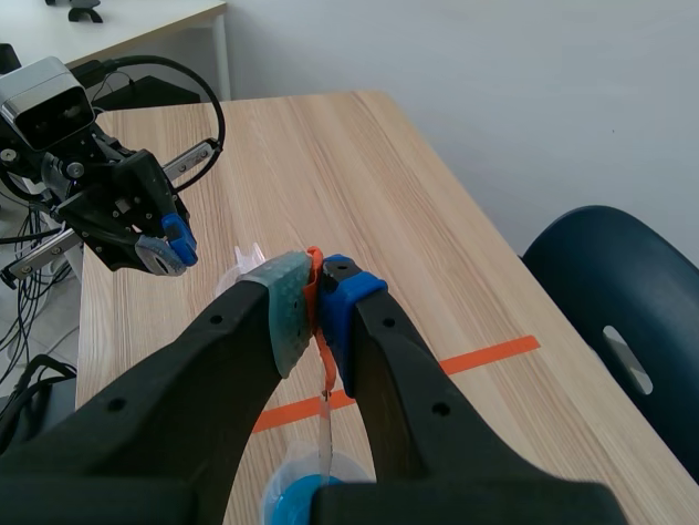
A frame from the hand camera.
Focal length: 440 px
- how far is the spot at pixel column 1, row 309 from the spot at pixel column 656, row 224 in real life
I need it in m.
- Around 1.726 m
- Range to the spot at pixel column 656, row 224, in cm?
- Around 91.2 cm
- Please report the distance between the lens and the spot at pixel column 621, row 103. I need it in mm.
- Around 830 mm
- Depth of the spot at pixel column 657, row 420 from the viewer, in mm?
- Around 558 mm
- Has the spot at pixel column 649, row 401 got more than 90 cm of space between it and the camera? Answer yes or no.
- No
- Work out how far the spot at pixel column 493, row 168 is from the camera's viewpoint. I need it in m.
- Around 1.095 m
